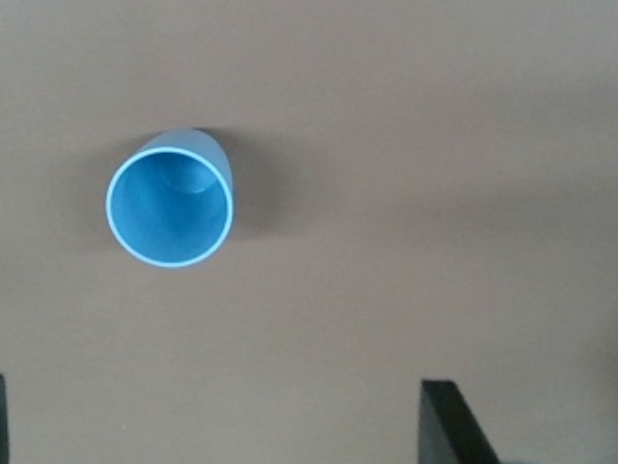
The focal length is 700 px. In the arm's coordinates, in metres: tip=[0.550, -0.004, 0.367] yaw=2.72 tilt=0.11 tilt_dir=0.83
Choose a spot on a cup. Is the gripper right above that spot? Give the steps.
Cup: at (171, 196)
Going straight down, the gripper lands at: (262, 114)
Error right in the image ≈ -0.067 m
Error up in the image ≈ -0.058 m
Image right, in the arm's axes = (cos(yaw), sin(yaw)) = (cos(2.72), sin(2.72)) = (-0.912, 0.409)
Image up, in the arm's axes = (-sin(yaw), cos(yaw)) = (-0.409, -0.912)
Move = error right * image right + error up * image up = -0.067 * (-0.912, 0.409) + (-0.058) * (-0.409, -0.912) = (0.085, 0.025) m
New position = tip + move = (0.550, -0.004) + (0.085, 0.025) = (0.635, 0.021) m
Length of the move = sqrt(0.085^2 + 0.025^2) = 0.089 m
Lined up (within 0.02 m)? 0.089 >= 0.02, so no
